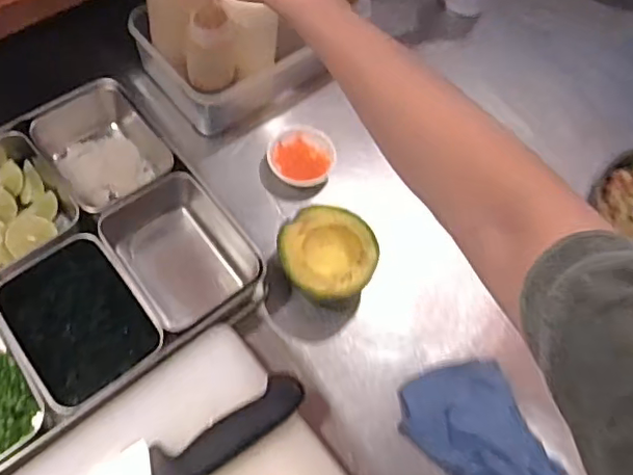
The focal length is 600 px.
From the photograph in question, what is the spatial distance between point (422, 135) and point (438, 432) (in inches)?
11.39

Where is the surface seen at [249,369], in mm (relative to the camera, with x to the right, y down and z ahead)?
(-57, 107, 504)

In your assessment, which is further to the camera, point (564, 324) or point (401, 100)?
point (401, 100)

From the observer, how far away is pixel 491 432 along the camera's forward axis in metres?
0.538

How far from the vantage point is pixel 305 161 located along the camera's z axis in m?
0.665

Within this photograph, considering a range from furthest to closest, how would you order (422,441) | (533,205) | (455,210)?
(422,441)
(455,210)
(533,205)

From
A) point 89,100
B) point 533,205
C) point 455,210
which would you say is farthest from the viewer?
point 89,100

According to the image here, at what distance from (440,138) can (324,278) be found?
0.778 feet

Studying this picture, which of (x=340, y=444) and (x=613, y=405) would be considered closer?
(x=613, y=405)

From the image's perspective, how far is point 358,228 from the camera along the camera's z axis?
0.586 meters

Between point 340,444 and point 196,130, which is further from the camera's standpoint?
point 196,130

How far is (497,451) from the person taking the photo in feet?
1.756

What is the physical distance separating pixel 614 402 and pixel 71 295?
42.9 cm

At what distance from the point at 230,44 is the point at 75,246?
0.808 feet

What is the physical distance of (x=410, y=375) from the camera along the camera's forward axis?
0.575 metres

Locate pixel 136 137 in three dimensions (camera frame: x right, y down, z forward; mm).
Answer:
(-204, -113, 647)

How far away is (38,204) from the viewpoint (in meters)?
0.571

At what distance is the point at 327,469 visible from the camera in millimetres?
495

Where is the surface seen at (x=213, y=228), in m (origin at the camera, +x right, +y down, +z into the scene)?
(-0.108, -0.011, 0.608)

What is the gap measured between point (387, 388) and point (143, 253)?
265 millimetres

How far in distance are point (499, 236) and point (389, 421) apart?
0.274 metres

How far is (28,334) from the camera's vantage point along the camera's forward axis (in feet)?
1.701

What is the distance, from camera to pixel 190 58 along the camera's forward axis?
57.3 centimetres
